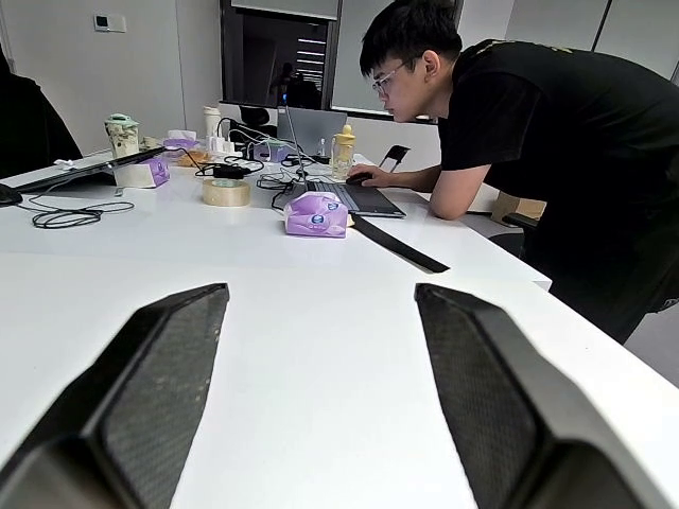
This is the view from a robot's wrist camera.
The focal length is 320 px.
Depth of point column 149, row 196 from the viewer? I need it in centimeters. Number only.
76.6
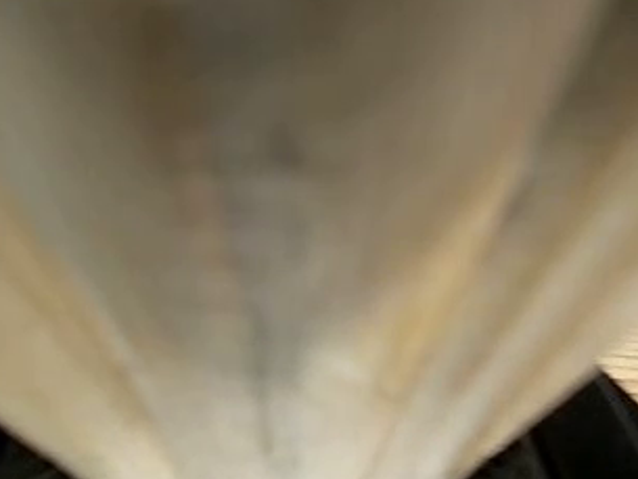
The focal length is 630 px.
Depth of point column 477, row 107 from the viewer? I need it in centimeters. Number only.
7.7
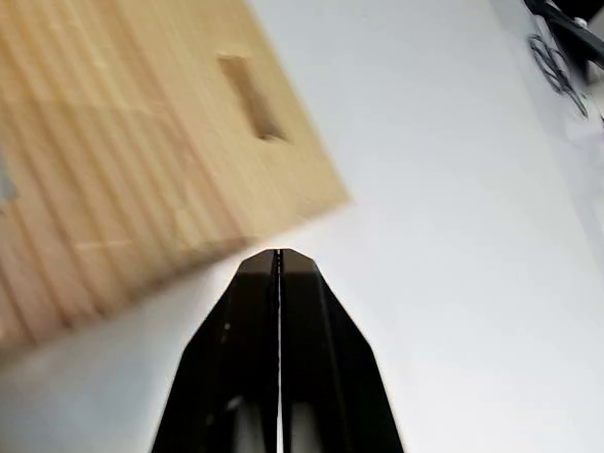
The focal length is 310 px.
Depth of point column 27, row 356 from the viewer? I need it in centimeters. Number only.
7.2
